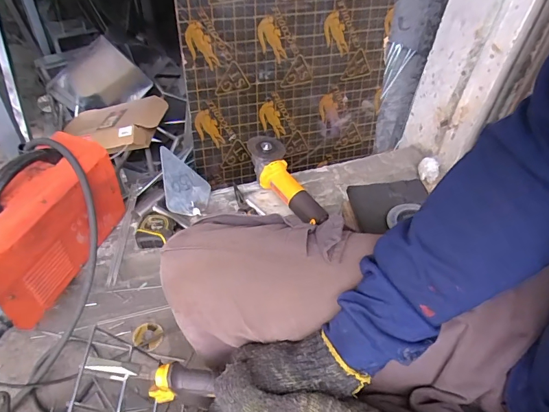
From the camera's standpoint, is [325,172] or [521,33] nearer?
[521,33]

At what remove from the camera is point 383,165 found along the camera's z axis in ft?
3.56

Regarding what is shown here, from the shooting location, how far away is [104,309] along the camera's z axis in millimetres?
810

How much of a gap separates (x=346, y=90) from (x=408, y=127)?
0.767 feet

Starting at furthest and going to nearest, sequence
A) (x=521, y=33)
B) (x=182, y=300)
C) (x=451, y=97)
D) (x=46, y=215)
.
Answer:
1. (x=451, y=97)
2. (x=521, y=33)
3. (x=46, y=215)
4. (x=182, y=300)

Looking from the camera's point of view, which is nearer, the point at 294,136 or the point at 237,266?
the point at 237,266

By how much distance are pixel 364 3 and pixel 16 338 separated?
1.09 meters

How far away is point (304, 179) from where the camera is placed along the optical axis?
1.02 meters

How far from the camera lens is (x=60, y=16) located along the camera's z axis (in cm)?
224.2

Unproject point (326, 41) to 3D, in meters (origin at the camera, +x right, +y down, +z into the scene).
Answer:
(0.130, -0.414, 0.977)

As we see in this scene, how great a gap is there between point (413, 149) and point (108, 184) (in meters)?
0.84

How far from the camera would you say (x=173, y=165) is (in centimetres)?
88.5

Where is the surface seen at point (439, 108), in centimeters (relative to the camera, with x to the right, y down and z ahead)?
(43.0, -25.7, 104.3)

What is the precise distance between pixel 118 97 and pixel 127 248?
3.152 ft

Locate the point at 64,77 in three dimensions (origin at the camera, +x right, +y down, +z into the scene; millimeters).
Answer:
(-774, -475, 1358)

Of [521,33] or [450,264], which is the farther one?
[521,33]

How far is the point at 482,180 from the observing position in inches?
10.86

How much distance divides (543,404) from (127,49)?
5.257 feet

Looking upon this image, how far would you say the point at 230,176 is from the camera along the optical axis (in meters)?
1.07

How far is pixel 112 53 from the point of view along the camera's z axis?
1.37m

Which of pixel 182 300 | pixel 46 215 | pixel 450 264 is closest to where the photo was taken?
pixel 450 264

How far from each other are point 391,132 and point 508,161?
1.02 metres

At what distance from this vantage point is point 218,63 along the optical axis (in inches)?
35.30
